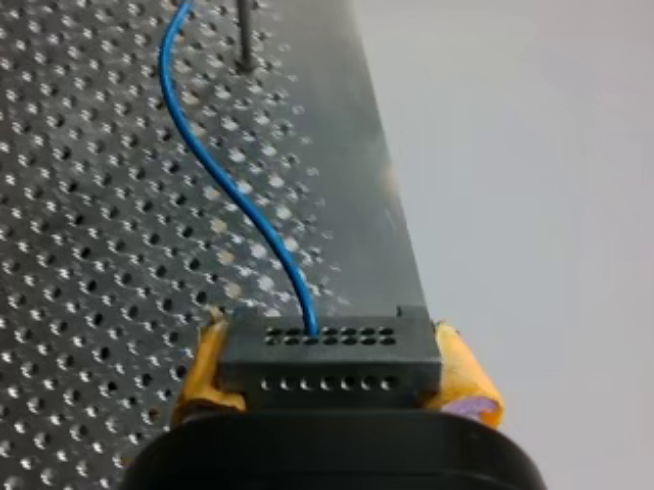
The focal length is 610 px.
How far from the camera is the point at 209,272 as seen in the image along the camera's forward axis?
362 millimetres

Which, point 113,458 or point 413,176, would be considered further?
point 413,176

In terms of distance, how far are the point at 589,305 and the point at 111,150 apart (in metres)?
0.31

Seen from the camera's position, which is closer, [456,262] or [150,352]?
[150,352]

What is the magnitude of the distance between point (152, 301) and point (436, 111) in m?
0.21

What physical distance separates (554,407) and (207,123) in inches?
10.86

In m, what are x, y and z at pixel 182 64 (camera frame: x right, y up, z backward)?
(-0.088, 0.111, -0.380)

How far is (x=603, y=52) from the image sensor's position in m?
0.41

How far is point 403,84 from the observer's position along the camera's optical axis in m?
0.39

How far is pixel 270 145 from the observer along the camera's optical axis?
379 millimetres

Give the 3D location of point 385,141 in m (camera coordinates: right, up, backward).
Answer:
(0.036, 0.064, -0.384)

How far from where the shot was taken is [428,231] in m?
0.38

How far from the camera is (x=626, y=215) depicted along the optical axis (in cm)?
39.8

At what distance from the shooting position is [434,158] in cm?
39.0

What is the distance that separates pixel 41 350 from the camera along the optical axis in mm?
349

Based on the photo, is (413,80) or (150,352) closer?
(150,352)

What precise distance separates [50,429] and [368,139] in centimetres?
25.1
